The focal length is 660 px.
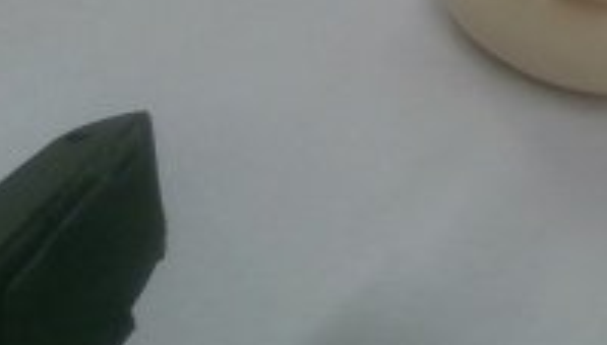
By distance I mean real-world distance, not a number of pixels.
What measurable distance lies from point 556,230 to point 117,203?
0.113 meters

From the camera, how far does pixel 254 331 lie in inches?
5.90

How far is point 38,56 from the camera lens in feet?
0.663

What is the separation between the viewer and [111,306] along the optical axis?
0.274ft

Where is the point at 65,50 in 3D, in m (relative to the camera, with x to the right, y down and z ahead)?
(-0.070, -0.037, 0.203)

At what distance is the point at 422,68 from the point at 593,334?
8.7cm

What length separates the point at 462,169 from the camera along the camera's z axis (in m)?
0.171

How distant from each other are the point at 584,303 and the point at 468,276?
27mm

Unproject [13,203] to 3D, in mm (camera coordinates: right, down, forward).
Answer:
(-30, 3, 74)

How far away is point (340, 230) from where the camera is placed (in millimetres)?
163

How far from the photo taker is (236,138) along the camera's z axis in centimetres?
18.0

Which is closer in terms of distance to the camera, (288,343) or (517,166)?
(288,343)

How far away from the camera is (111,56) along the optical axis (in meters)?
0.201

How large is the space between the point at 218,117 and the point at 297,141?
0.023 m

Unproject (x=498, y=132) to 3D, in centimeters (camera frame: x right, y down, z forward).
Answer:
(5.4, -1.1, 17.7)

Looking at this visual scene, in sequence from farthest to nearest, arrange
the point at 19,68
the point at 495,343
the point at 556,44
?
the point at 19,68 → the point at 556,44 → the point at 495,343

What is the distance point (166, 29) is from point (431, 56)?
0.268 feet

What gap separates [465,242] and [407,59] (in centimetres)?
6.3

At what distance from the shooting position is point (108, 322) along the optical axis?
83 mm

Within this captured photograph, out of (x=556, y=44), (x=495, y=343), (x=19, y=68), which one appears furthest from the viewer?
(x=19, y=68)

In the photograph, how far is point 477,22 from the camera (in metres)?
0.180
